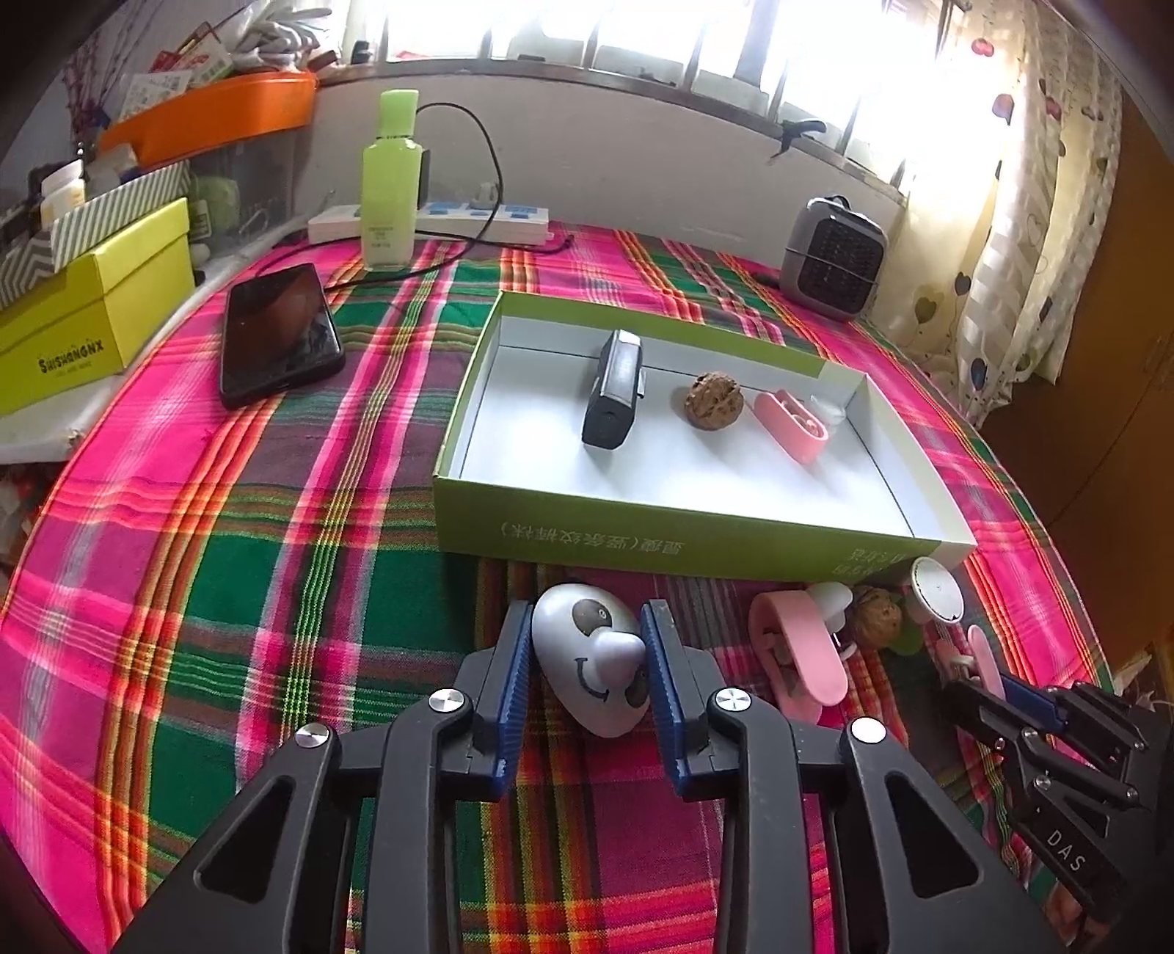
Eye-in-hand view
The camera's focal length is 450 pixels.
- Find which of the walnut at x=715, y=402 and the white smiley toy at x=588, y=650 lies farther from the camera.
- the walnut
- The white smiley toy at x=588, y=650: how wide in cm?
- ~2.5 centimetres
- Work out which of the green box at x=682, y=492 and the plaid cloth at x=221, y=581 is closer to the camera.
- the plaid cloth
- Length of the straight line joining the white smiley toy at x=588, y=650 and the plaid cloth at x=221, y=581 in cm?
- ~13.4 centimetres
